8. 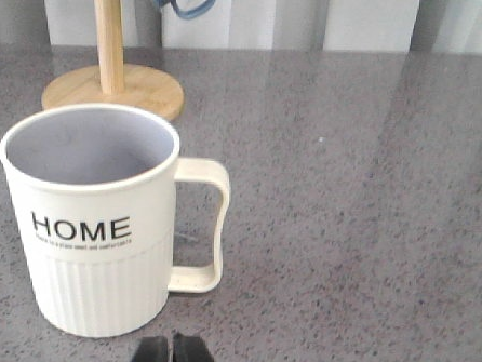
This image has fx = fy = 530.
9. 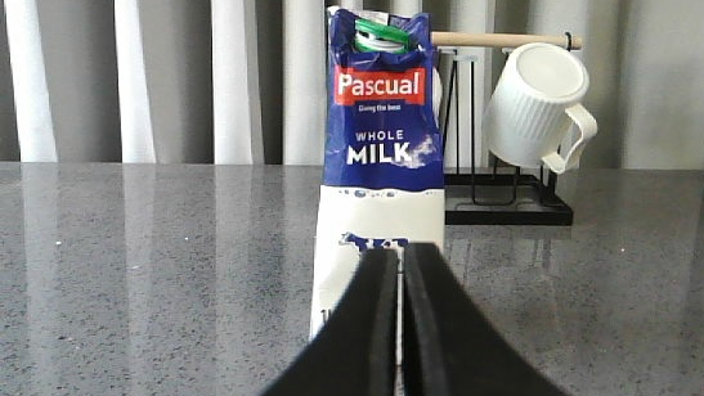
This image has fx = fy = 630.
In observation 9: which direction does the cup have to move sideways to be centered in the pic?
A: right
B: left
B: left
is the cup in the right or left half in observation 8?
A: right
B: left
B: left
